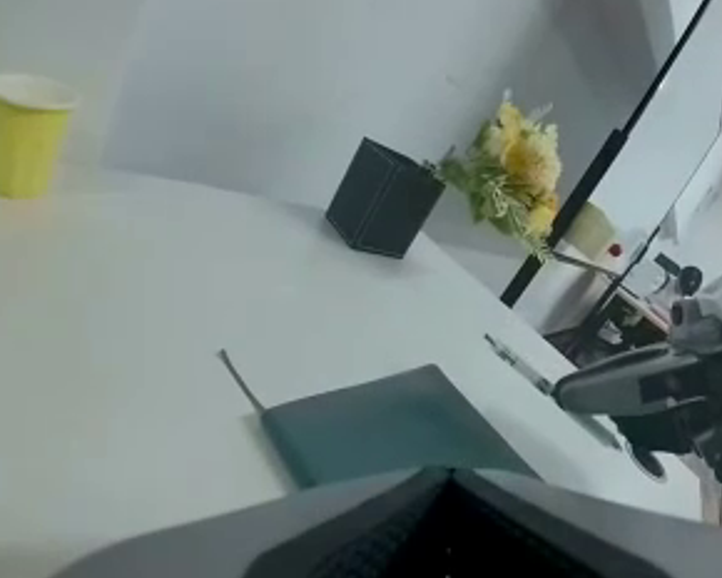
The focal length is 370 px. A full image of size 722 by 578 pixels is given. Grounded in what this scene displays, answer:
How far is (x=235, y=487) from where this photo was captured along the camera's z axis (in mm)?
164

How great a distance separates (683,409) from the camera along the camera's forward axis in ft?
0.621

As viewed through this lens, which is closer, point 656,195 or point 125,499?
point 125,499

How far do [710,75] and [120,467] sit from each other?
1.491 m

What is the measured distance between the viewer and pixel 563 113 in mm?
991

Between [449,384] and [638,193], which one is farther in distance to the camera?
[638,193]

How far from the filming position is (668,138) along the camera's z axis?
0.825m

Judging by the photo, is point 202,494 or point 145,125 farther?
point 145,125

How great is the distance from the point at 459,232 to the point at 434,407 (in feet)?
3.017

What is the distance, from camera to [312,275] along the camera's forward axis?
1.204ft

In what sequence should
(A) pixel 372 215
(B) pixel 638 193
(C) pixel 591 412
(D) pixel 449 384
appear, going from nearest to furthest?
(C) pixel 591 412 → (D) pixel 449 384 → (A) pixel 372 215 → (B) pixel 638 193

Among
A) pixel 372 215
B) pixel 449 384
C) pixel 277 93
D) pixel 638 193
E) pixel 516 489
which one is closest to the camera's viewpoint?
pixel 516 489

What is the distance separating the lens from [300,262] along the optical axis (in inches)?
14.95

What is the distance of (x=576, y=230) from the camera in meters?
0.749

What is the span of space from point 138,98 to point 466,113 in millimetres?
661

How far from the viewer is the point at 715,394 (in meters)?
0.170

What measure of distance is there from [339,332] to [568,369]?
34.2cm

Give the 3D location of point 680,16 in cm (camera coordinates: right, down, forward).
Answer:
(92.0, -85.6, 72.6)

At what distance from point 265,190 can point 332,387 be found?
0.513 metres

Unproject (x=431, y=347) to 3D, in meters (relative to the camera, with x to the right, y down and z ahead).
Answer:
(0.067, 0.056, 0.352)

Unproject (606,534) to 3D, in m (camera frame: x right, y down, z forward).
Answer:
(0.047, 0.050, 0.057)

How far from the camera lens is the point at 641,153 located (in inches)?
30.02

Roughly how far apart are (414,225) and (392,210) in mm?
47
